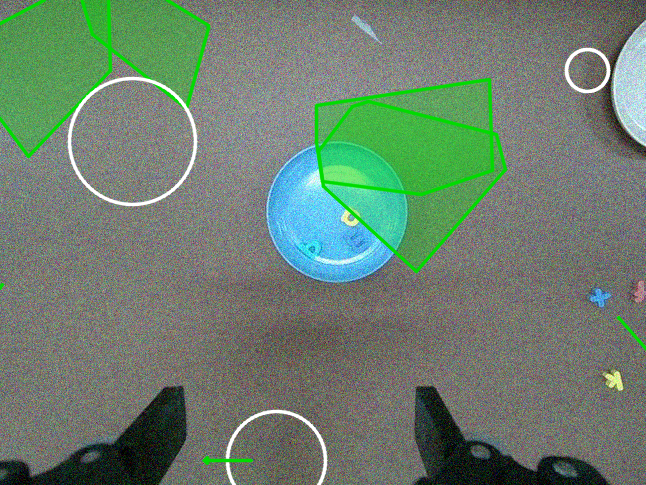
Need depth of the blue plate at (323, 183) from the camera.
56.1 cm
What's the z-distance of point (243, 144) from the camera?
56.2 cm
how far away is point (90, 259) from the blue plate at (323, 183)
37.1 cm
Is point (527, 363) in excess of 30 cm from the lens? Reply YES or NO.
YES
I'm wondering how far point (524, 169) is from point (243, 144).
40.7 cm
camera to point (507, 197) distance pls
56.6 cm
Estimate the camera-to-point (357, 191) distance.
56.2 cm
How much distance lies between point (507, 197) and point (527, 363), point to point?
25.8 cm
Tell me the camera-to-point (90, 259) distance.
58.8 cm
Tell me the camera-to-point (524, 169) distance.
56.0 cm
